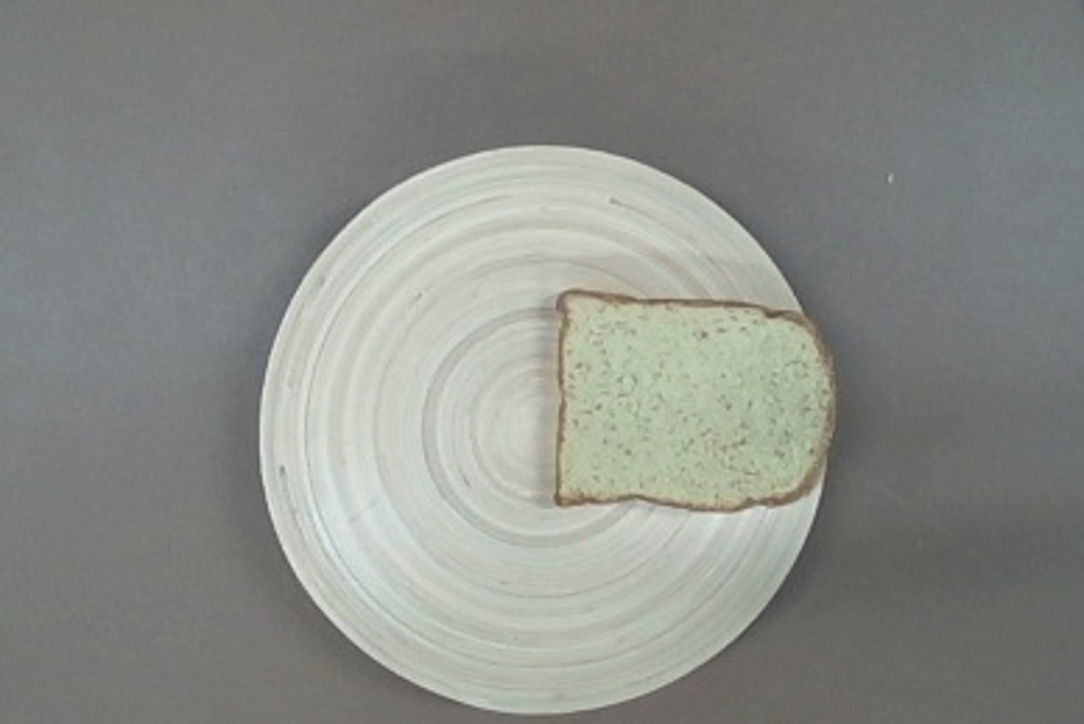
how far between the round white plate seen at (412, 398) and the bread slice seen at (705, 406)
159mm
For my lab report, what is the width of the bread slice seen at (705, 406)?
142mm
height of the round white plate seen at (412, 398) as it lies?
37mm
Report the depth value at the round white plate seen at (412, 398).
597mm
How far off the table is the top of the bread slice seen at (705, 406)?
61mm
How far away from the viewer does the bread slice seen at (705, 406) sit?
567mm
